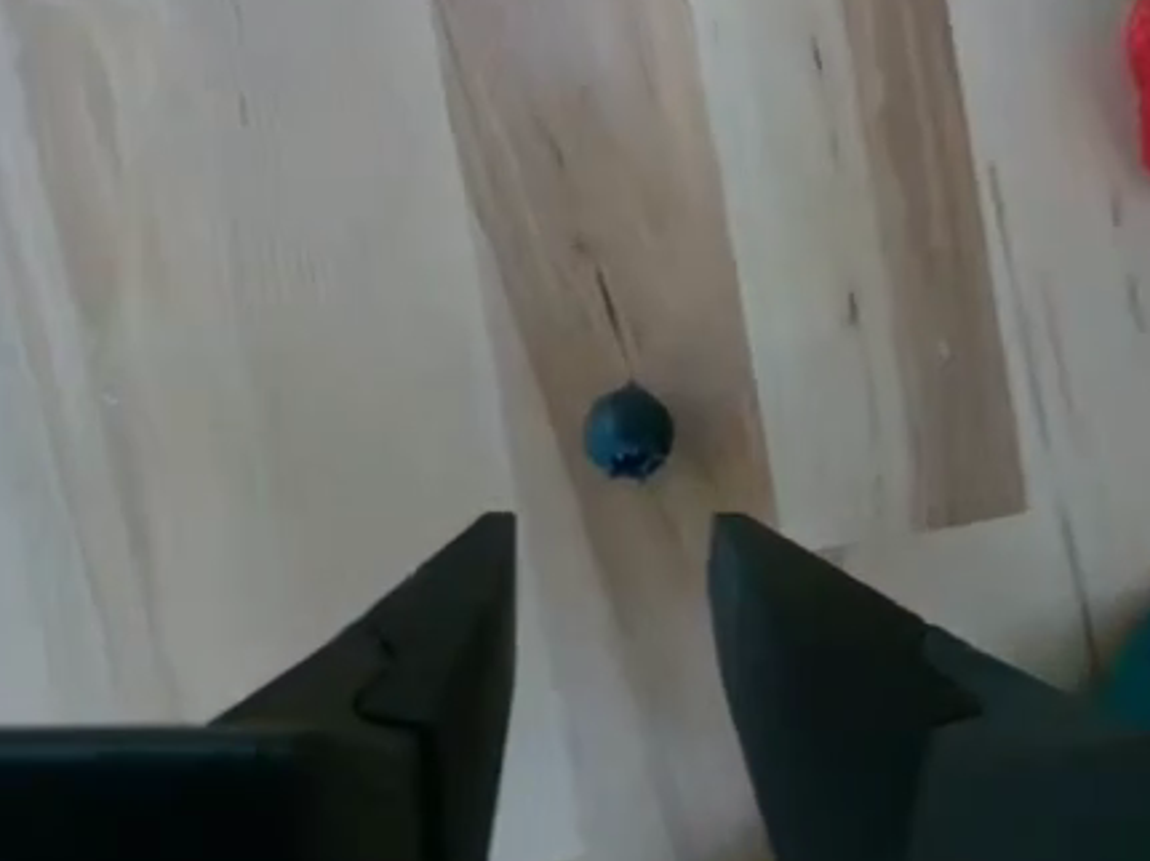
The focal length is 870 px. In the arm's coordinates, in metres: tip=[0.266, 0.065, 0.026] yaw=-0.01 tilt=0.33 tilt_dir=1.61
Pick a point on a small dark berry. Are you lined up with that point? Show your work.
Small dark berry: pixel (631, 425)
Going straight down, the gripper lands at: (614, 514)
Offset right in the picture ≈ 0.002 m
Offset up in the picture ≈ 0.016 m
Picture right, in the arm's axes = (cos(yaw), sin(yaw)) = (cos(-0.01), sin(-0.01)) = (1.000, -0.010)
Picture up, in the arm's axes = (-sin(yaw), cos(yaw)) = (0.010, 1.000)
Move = offset right × picture right + offset up × picture up = 0.002 × (1.000, -0.010) + 0.016 × (0.010, 1.000) = (0.002, 0.016) m
Goal = tip + move = (0.266, 0.065) + (0.002, 0.016) = (0.268, 0.081) m
Length of the move = √(0.002² + 0.016²) = 0.016 m
Lined up (within 0.02 m)? 0.016 < 0.02, so yes
